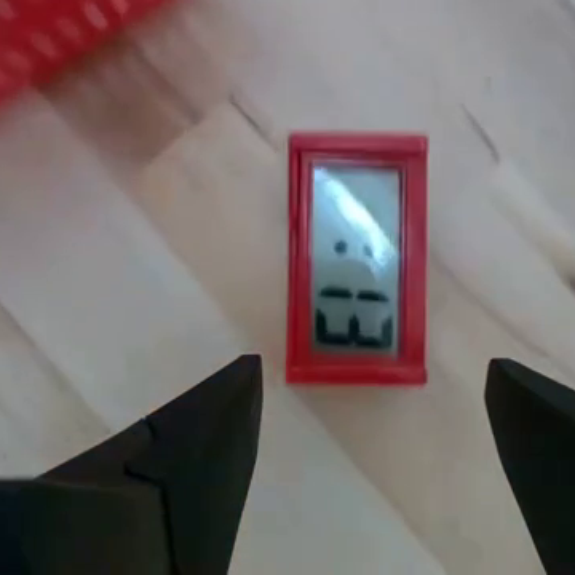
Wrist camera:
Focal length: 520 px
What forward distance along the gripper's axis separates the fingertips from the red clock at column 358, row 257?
1.3 inches
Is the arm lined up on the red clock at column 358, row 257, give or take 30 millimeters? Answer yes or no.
Yes
